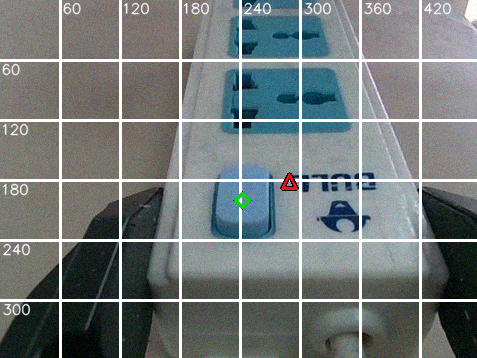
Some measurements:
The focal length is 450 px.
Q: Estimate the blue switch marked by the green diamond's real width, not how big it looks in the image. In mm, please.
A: approximately 12 millimetres
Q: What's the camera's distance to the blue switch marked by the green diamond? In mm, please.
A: approximately 92 millimetres
